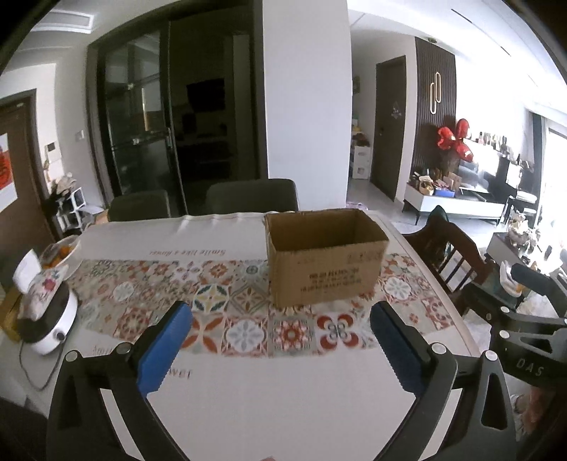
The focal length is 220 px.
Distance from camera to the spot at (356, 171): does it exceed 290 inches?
No
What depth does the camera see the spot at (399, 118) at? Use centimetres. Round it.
228 centimetres from the camera.
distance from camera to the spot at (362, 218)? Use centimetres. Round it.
About 49 centimetres from the camera.
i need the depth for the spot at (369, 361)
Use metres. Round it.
About 0.33 metres.
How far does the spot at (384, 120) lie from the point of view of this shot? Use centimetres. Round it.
Maybe 268 centimetres.
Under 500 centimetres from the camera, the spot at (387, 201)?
Yes
